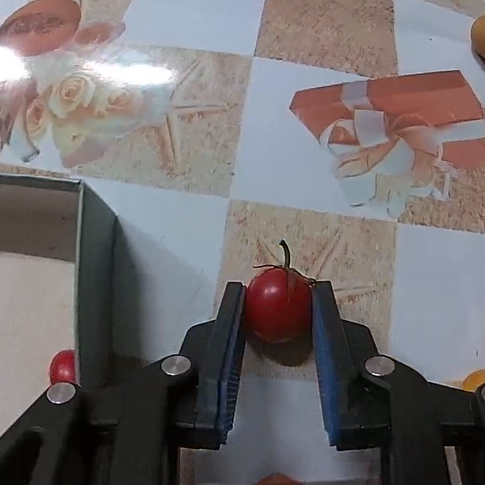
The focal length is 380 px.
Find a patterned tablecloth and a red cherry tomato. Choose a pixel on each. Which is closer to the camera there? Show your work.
Patterned tablecloth: at (215, 22), depth ≈ 16.1 cm
Red cherry tomato: at (279, 311), depth ≈ 11.2 cm
Compare the depths: 11.2 < 16.1
Closer to the camera: red cherry tomato
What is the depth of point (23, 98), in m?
0.141
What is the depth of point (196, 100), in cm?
15.0
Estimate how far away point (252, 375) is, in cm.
12.5
